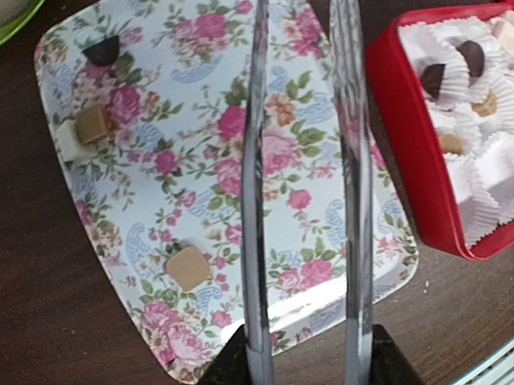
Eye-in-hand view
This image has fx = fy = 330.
How should I move, left or right, to get my gripper in line with the tan chocolate block seen at (188,267)?
To reach the tan chocolate block seen at (188,267), the hand has to go left.
Looking at this frame, how far are the fingertips from the floral tray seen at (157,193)? I need it in mm.
Distance from the fingertips to the floral tray: 166 millimetres.
Tell me how much farther the gripper must advance to line up with the tan chocolate block seen at (188,267). I need it in mm.
The approach-axis offset between the TCP and the tan chocolate block seen at (188,267) is 99 millimetres.
